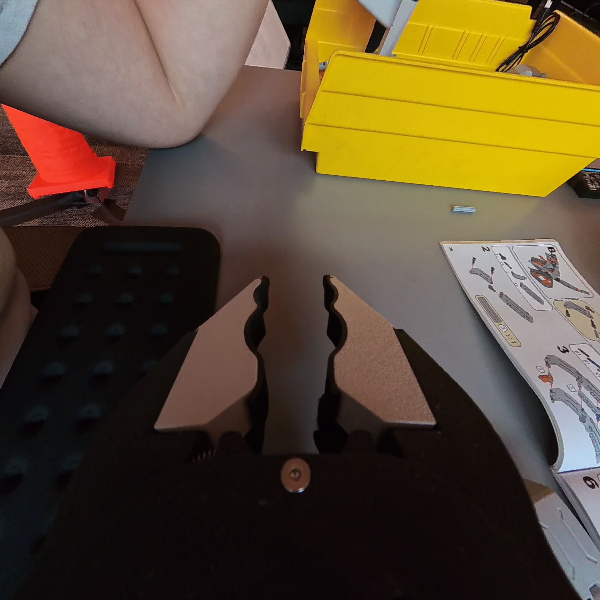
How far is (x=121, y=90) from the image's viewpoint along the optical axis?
0.635ft

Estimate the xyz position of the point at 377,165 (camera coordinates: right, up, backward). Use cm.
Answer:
(7.8, 13.6, -25.5)

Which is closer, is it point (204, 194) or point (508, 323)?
point (508, 323)

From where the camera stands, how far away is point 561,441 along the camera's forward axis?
0.147m

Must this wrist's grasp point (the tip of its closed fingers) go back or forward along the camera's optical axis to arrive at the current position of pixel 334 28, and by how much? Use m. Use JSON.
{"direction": "forward", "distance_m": 0.153}

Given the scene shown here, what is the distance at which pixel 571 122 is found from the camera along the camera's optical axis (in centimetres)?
21.1

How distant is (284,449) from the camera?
14.4 cm

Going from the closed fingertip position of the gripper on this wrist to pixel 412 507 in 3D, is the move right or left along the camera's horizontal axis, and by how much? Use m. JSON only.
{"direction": "right", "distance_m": 0.022}

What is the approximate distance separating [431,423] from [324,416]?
0.101 m

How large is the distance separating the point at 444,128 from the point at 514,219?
0.416 feet

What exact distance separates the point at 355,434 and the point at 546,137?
31.6 cm

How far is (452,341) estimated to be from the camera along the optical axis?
0.618 feet

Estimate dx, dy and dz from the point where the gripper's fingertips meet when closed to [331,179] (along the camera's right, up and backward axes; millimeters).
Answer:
(35, 115, -114)

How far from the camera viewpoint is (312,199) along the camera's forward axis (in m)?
0.248

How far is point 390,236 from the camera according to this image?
0.771ft

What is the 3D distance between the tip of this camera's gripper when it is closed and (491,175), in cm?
25.7

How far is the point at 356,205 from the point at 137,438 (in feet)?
0.812

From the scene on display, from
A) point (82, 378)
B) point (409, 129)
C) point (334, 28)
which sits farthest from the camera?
point (334, 28)

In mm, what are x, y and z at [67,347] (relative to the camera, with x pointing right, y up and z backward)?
(-129, -26, -139)

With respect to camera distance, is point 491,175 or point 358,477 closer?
point 358,477

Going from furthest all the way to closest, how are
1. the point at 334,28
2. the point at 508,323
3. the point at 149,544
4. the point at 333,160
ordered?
1. the point at 334,28
2. the point at 333,160
3. the point at 508,323
4. the point at 149,544

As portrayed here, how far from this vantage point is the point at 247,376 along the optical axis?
76 mm

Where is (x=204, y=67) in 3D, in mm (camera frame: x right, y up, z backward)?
(-80, 195, -211)

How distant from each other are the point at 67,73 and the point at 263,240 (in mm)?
169

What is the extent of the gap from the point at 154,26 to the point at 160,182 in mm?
110

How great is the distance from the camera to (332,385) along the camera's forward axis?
73 mm
